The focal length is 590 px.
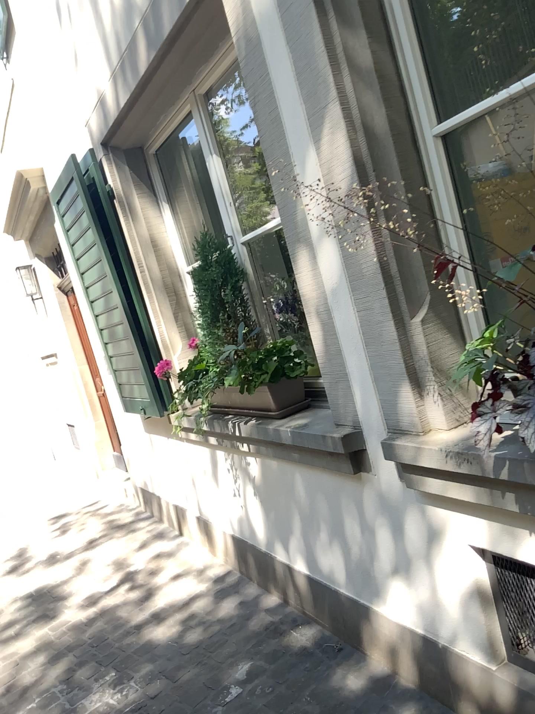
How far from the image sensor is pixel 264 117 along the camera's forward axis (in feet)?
6.05

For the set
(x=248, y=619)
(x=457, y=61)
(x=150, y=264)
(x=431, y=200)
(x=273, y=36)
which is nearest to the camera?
(x=431, y=200)

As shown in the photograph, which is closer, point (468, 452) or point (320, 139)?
point (468, 452)

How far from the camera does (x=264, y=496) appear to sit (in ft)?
8.61

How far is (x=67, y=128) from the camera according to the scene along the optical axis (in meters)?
3.64

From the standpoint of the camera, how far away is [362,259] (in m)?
1.63

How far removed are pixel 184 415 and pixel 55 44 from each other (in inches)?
92.2

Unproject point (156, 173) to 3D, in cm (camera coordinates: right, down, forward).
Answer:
(-61, -99, 324)

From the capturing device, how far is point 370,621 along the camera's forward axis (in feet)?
6.88

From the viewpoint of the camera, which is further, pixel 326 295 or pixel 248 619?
pixel 248 619

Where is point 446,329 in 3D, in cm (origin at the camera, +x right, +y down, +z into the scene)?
(48, -7, 160)

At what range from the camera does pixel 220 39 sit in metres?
2.19

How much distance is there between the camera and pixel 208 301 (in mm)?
2605

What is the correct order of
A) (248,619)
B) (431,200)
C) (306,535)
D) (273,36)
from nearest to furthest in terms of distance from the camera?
(431,200) < (273,36) < (306,535) < (248,619)

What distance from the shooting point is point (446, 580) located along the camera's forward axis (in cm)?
169

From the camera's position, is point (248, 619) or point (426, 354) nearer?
point (426, 354)

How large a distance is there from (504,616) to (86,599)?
255cm

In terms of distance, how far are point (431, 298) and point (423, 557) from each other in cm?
77

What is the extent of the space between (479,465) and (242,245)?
1679 mm

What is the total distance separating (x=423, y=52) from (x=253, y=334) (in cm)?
139

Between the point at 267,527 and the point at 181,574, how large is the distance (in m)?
0.92

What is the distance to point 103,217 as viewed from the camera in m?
3.35

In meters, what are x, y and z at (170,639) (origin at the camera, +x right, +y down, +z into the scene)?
(-0.45, 1.29, 2.70)
